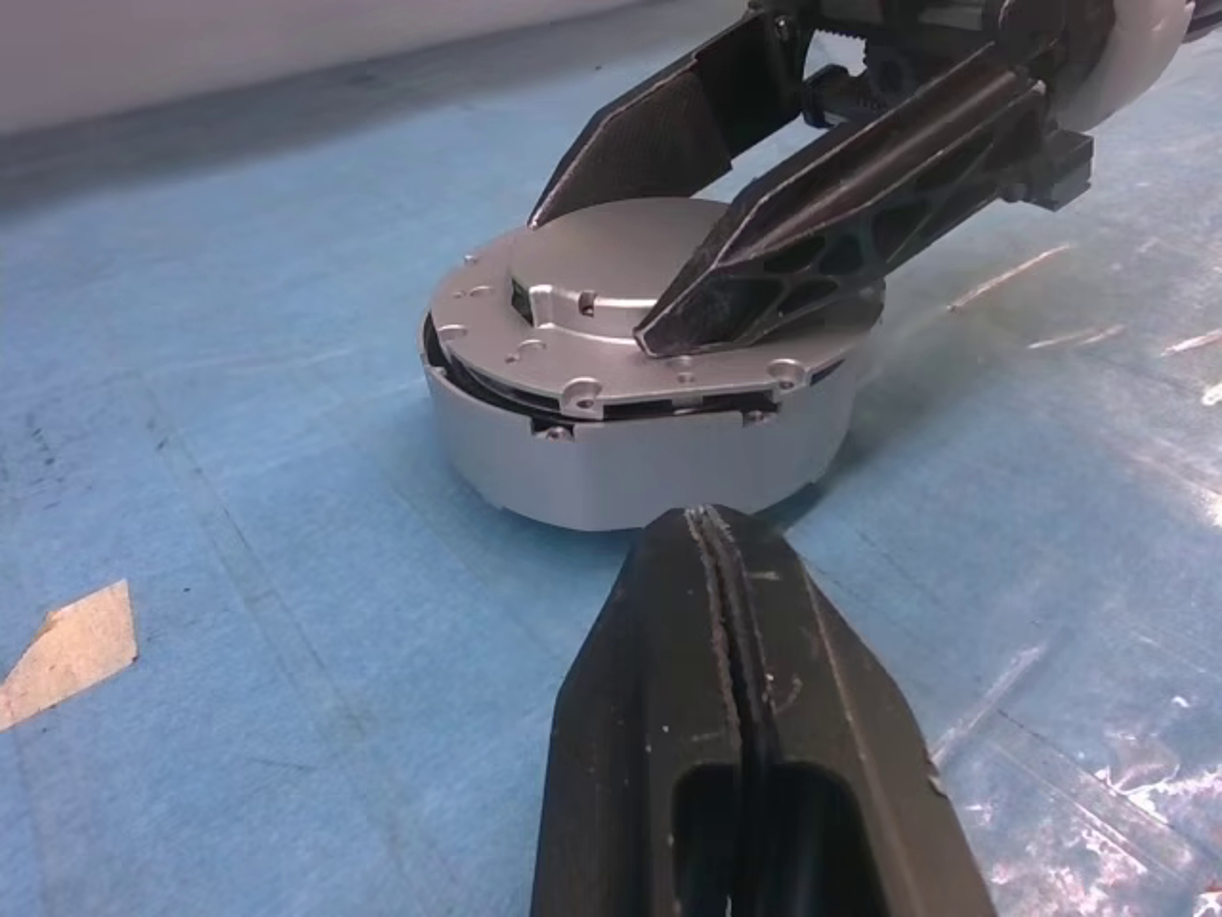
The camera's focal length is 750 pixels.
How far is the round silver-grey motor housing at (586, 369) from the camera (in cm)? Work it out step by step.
Real size ≈ 8.1 cm
Endpoints: (429, 390), (869, 332)
Apparent size = sqrt((869 - 429)^2 + (390 - 332)^2) = 444 px
Distance from the camera = focal length * real size / apparent size = 750 * 8.1 / 444 = 13.7 cm
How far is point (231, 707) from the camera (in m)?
0.13
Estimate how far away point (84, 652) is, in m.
0.14
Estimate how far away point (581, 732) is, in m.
0.06
